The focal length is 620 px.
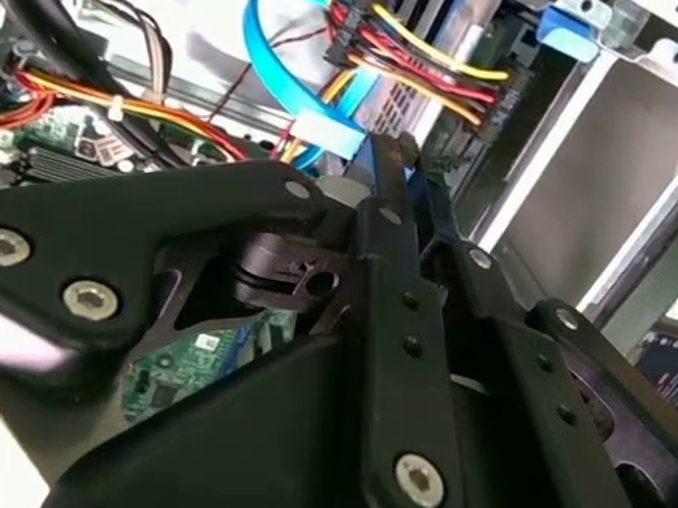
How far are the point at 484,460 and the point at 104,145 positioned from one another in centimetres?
27.4

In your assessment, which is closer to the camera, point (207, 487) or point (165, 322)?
point (207, 487)

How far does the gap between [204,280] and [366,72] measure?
16.7 cm

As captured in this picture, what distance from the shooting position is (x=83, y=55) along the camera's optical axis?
0.21m

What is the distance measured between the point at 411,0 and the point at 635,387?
0.19 m

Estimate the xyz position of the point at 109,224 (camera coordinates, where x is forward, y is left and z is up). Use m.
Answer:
(0.082, 0.030, 0.004)

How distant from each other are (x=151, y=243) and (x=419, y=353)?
39 millimetres

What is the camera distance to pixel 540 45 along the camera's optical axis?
0.579ft

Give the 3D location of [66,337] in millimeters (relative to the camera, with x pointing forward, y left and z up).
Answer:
(66, 29, -9)

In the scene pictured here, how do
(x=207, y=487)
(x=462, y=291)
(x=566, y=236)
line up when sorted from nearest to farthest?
(x=207, y=487) → (x=462, y=291) → (x=566, y=236)

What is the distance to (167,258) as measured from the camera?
0.289 ft

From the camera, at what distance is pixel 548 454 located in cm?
7.6

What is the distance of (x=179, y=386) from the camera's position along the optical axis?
16.55 inches

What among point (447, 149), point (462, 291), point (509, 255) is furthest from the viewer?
point (509, 255)

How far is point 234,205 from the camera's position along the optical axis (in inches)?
3.91

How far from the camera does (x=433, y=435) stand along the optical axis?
7.1 cm

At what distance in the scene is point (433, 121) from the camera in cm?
19.2

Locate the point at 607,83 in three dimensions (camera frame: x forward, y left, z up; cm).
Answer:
(26.7, -12.0, 7.6)

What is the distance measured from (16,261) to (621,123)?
0.24 metres

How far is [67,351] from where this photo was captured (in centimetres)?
6.6

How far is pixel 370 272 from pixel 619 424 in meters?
0.05

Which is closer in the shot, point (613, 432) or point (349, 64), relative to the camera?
point (613, 432)
